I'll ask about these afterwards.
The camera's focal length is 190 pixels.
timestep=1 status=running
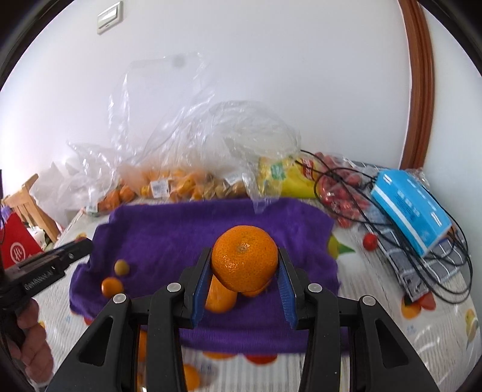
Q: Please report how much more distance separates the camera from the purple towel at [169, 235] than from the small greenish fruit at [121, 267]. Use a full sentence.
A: Along the optical axis, the purple towel at [169, 235] is offset behind the small greenish fruit at [121, 267] by 7.3 centimetres.
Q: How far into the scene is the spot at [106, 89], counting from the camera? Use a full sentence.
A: Measured from the camera, the spot at [106, 89] is 32.0 centimetres away.
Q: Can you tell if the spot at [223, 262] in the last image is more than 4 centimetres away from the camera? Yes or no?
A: yes
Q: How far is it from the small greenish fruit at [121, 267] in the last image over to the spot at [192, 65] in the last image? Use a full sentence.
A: A string stretched from the small greenish fruit at [121, 267] in the last image to the spot at [192, 65] in the last image would measure 33.6 centimetres.
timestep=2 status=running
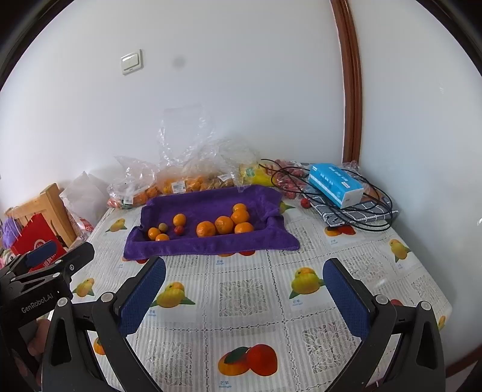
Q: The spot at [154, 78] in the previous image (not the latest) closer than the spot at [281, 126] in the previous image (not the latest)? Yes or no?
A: no
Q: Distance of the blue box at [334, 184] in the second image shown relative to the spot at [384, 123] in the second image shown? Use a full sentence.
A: The spot at [384, 123] in the second image shown and the blue box at [334, 184] in the second image shown sit about 30.7 centimetres from each other.
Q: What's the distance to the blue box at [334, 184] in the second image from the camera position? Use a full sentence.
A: In camera coordinates, the blue box at [334, 184] in the second image has a depth of 44.1 centimetres.
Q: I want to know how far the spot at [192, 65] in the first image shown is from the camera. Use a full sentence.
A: Judging by eye, the spot at [192, 65] in the first image shown is 23.4 centimetres from the camera.
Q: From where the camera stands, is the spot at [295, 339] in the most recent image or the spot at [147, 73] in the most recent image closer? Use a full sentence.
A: In the depth comparison of the spot at [295, 339] in the most recent image and the spot at [147, 73] in the most recent image, the closer one is the spot at [295, 339] in the most recent image.
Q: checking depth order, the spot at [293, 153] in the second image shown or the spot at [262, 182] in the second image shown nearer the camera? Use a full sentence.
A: Measured from the camera, the closer of the spot at [293, 153] in the second image shown and the spot at [262, 182] in the second image shown is the spot at [262, 182] in the second image shown.
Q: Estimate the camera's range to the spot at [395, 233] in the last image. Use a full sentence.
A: The camera sees the spot at [395, 233] in the last image at a depth of 35.2 centimetres.
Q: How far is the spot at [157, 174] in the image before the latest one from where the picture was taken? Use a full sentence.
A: The spot at [157, 174] in the image before the latest one sits 33.8 centimetres from the camera.
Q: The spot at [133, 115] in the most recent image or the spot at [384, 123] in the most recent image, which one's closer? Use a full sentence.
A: Between the spot at [384, 123] in the most recent image and the spot at [133, 115] in the most recent image, the one more in the foreground is the spot at [384, 123] in the most recent image.
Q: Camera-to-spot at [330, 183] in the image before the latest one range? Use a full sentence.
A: In camera coordinates, the spot at [330, 183] in the image before the latest one has a depth of 30.7 centimetres.
